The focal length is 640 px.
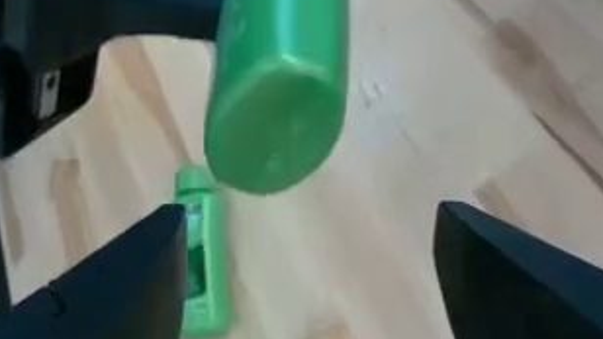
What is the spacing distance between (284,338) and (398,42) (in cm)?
17.0

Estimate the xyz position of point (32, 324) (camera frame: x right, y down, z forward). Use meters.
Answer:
(-0.028, 0.016, 0.066)

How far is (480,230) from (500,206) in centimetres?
20.8

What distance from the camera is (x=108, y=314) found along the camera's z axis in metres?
0.07

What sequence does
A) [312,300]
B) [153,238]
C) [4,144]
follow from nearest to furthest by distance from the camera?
1. [153,238]
2. [4,144]
3. [312,300]

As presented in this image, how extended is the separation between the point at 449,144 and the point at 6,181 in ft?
1.24

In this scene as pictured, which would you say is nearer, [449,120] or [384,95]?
[449,120]

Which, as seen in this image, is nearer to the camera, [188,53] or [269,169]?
[269,169]

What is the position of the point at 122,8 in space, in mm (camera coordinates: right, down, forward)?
(-52, -46, 180)

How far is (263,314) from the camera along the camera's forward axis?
349 millimetres

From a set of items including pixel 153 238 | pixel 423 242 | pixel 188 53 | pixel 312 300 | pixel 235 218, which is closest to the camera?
pixel 153 238

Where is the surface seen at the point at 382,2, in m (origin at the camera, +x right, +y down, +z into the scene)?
(0.046, -0.096, 0.368)

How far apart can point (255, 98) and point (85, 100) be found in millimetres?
143

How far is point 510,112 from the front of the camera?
30.9cm

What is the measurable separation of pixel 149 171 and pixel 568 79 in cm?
26.5

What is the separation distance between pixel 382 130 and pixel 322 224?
60 millimetres

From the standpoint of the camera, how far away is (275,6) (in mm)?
128

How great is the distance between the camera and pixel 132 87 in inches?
18.47

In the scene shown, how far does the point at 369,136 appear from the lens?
346mm

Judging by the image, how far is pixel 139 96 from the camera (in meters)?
0.46

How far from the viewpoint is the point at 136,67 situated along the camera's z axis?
18.62 inches

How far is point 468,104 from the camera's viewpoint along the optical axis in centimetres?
32.1

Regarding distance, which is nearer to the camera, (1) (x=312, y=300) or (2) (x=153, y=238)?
(2) (x=153, y=238)
